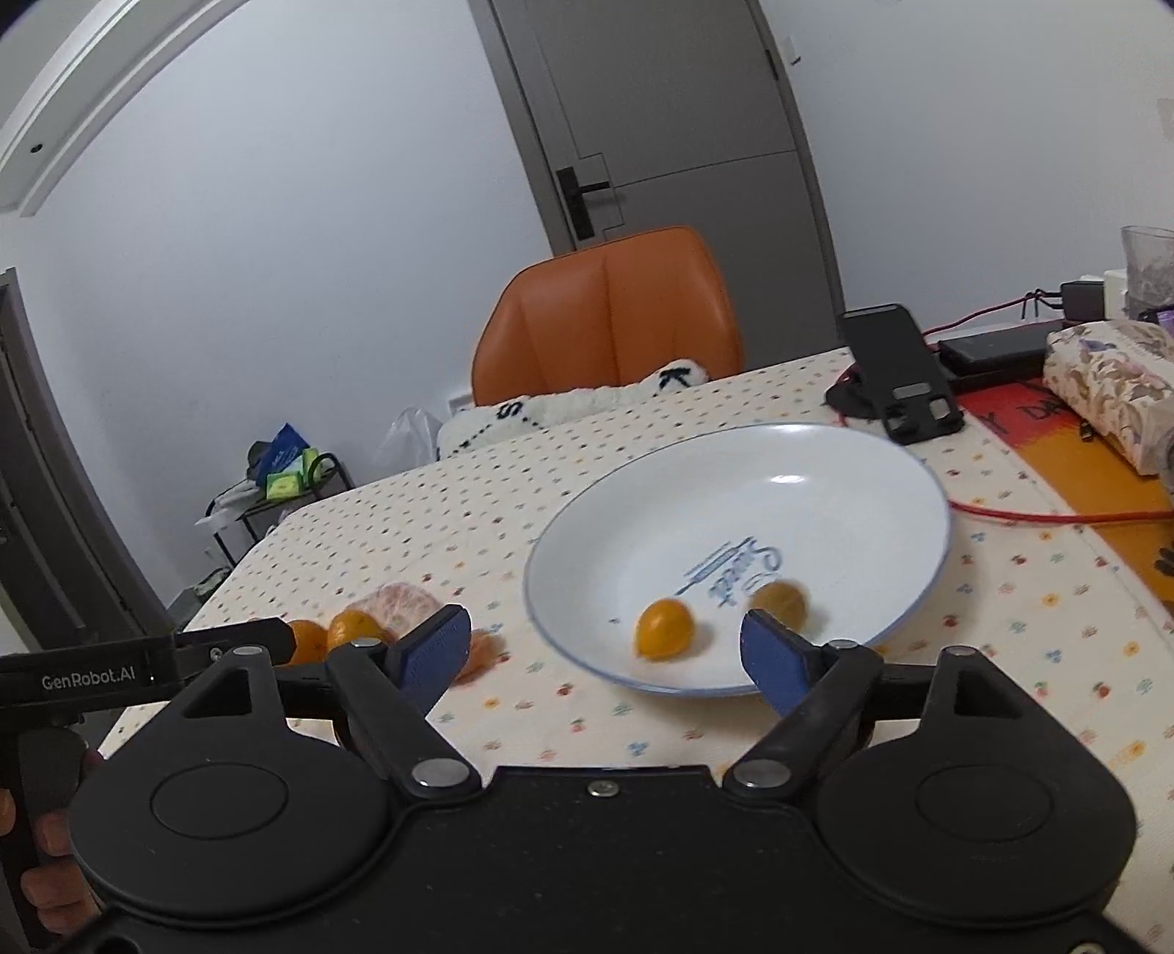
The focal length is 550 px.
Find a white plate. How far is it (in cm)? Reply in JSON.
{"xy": [706, 518], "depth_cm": 32.3}
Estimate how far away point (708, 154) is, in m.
1.48
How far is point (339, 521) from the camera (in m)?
0.54
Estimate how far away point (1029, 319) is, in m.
0.51
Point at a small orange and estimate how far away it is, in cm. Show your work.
Pixel: (666, 627)
Edge pixels: (665, 599), (665, 659)
Span in the image = 659 - 599 = 60 px
Real span ~ 2.7 cm
Depth = focal length * real span / span in the image = 550 * 2.7 / 60 = 24.8 cm
